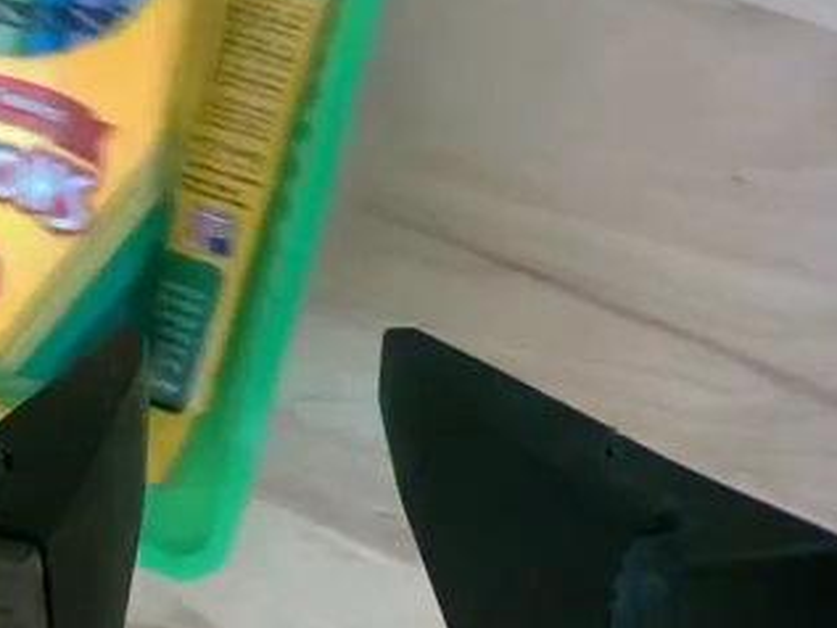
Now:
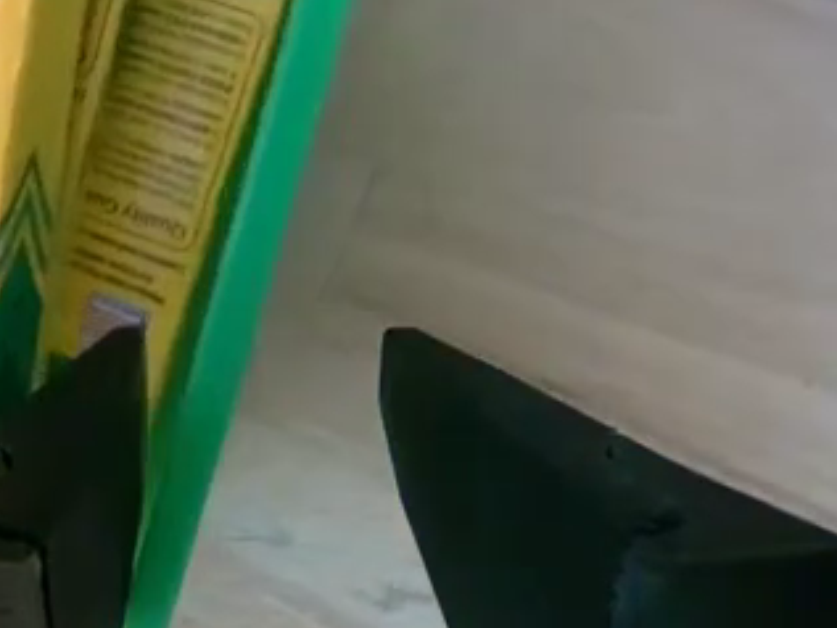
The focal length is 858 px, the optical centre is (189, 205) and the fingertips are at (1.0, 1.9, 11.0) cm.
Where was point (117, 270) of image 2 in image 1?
[214, 188]
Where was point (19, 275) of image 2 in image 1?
[167, 190]
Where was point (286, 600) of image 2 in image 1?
[345, 444]
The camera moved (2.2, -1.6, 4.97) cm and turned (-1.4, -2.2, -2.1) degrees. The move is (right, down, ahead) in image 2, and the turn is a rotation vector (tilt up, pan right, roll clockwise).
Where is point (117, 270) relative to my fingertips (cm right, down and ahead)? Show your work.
Same point in image 1: (214, 188)
Lens distortion: small
Corrected for the turn = (214, 188) rotated by (1.4, 2.2, 2.1) degrees = (248, 168)
Parallax in x = 248 - 117 = 131 px
Pixels from centre = 248 - 189 = 59 px
Depth = (focal length * move right - pixels from centre * move ahead) / parallax = (858 * 2.2 - 59 * 4.97) / 131 = (1887.6 - 293.23) / 131 = 1594.37 / 131 = 12.2 cm
Right of the camera = (x - centre x) * depth / focal length = (117 - 189) * 12.2 / 858 = -1.0 cm
Down from the camera = (y - centre y) * depth / focal length = (270 - 205) * 12.2 / 858 = 0.9 cm
Offset = (right, down, depth) - fingertips = (-1.0, 0.9, 12.2) - (1.0, 1.9, 11.0) = (-2.0, -1.0, 1.2) cm
If I closed now, would that point be between the fingertips? maybe
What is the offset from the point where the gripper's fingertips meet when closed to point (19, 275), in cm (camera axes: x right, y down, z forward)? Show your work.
Same point in image 1: (167, 190)
Lens distortion: small
Corrected for the turn = (167, 190) rotated by (1.4, 2.2, 2.1) degrees = (201, 169)
Parallax in x = 201 - 19 = 182 px
Pixels from centre = 201 - 189 = 12 px
Depth = (focal length * move right - pixels from centre * move ahead) / parallax = (858 * 2.2 - 12 * 4.97) / 182 = (1887.6 - 59.64) / 182 = 1827.96 / 182 = 10.0 cm
Right of the camera = (x - centre x) * depth / focal length = (19 - 189) * 10.0 / 858 = -2.0 cm
Down from the camera = (y - centre y) * depth / focal length = (275 - 205) * 10.0 / 858 = 0.8 cm
Offset = (right, down, depth) - fingertips = (-2.0, 0.8, 10.0) - (1.0, 1.9, 11.0) = (-3.0, -1.1, -1.0) cm
If I closed now, would that point be between the fingertips? maybe
